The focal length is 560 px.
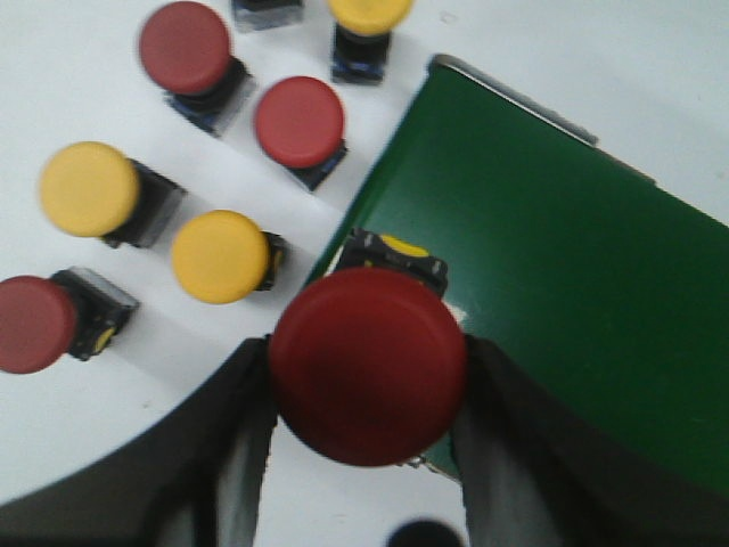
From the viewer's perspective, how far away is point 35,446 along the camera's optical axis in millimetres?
290

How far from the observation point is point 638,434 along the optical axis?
24.4 cm

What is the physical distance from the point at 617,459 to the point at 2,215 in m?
0.315

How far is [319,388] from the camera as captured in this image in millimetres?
109

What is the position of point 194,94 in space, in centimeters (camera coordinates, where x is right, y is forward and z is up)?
(-7.2, 23.6, 6.5)

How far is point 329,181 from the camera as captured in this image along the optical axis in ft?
1.004

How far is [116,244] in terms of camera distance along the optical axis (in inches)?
10.26

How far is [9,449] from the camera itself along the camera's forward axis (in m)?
0.289

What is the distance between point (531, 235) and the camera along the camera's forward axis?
0.243 metres

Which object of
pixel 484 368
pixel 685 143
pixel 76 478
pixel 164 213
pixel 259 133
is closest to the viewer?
pixel 76 478

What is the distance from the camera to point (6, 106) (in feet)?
0.969

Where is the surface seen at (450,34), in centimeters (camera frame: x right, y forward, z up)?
(4.7, 31.3, 11.9)

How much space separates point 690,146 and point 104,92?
1.067 ft

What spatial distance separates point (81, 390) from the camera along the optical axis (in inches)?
11.54

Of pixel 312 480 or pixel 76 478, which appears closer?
pixel 76 478

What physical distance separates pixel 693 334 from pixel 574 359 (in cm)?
5.4

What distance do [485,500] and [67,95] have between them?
11.60 inches

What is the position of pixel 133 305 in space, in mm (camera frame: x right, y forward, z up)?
(-118, 286, -29)

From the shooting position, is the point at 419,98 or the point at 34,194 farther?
the point at 34,194

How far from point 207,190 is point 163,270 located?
49mm

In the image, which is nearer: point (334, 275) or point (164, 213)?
point (334, 275)

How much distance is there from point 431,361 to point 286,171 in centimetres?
21.4

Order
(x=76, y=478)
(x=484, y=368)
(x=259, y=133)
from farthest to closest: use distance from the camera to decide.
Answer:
(x=259, y=133), (x=484, y=368), (x=76, y=478)
